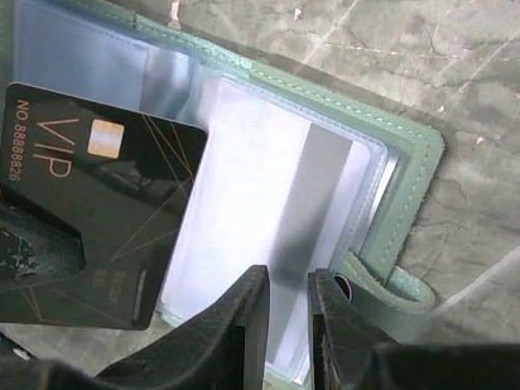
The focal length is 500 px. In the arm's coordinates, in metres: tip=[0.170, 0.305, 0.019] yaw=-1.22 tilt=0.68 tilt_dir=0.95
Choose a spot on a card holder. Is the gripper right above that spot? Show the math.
Card holder: pixel (316, 174)
Spot straight below the gripper: (309, 263)
Gap right in the image ≈ 0.002 m
Gap up in the image ≈ 0.029 m
Image right, in the arm's axes = (cos(yaw), sin(yaw)) = (cos(-1.22), sin(-1.22)) = (0.344, -0.939)
Image up, in the arm's axes = (-sin(yaw), cos(yaw)) = (0.939, 0.344)
Move = gap right · image right + gap up · image up = 0.002 · (0.344, -0.939) + 0.029 · (0.939, 0.344) = (0.028, 0.008) m
Target = tip + move = (0.170, 0.305) + (0.028, 0.008) = (0.198, 0.313) m
Length of the move = √(0.028² + 0.008²) = 0.029 m
Lined up (within 0.02 m)? 0.029 ≥ 0.02, so no
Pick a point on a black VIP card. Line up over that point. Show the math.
Black VIP card: pixel (105, 168)
Spot straight below the gripper: (309, 263)
Gap right in the image ≈ -0.057 m
Gap up in the image ≈ 0.030 m
Image right, in the arm's axes = (cos(yaw), sin(yaw)) = (cos(-1.22), sin(-1.22)) = (0.344, -0.939)
Image up, in the arm's axes = (-sin(yaw), cos(yaw)) = (0.939, 0.344)
Move = gap right · image right + gap up · image up = -0.057 · (0.344, -0.939) + 0.030 · (0.939, 0.344) = (0.009, 0.064) m
Target = tip + move = (0.170, 0.305) + (0.009, 0.064) = (0.179, 0.369) m
Length of the move = √(0.009² + 0.064²) = 0.065 m
Lined up to begin with (within 0.02 m)? 0.065 ≥ 0.02, so no
